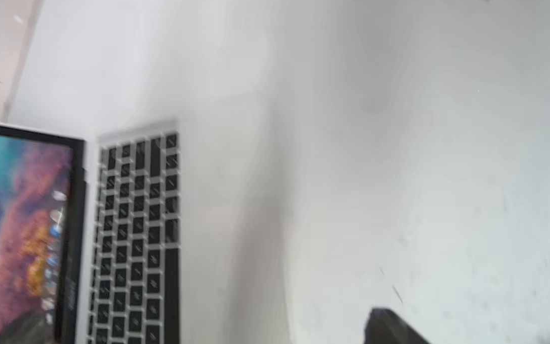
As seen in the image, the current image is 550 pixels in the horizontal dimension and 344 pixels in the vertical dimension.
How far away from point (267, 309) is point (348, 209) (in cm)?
9.2

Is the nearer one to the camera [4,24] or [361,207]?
[361,207]

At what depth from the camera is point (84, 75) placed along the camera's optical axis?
0.381 meters

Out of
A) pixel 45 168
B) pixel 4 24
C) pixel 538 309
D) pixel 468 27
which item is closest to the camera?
pixel 538 309

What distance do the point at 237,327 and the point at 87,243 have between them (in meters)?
0.174

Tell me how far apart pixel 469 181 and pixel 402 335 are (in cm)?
18.9

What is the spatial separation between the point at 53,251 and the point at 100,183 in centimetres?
7.5

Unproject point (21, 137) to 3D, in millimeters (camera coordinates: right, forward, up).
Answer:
(-247, 289, 30)

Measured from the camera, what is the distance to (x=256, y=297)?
0.898 ft

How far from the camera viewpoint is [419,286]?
250mm

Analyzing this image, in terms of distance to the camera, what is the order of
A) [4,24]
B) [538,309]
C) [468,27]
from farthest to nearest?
[4,24] > [468,27] > [538,309]

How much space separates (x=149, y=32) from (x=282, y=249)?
269mm

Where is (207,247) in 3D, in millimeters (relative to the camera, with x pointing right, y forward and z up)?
(-59, 291, -59)

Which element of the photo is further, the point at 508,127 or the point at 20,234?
the point at 20,234

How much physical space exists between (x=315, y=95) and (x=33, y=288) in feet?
0.974

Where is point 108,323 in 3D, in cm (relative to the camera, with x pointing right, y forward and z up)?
(-15.4, 30.3, -12.9)

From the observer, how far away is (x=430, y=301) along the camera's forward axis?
247 mm

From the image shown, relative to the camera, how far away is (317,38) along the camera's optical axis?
30.1cm

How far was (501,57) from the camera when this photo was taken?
0.857 ft

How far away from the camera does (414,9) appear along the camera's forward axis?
283mm

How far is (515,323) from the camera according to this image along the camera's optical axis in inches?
9.25

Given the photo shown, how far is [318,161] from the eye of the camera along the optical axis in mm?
281

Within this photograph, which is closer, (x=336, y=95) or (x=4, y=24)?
(x=336, y=95)
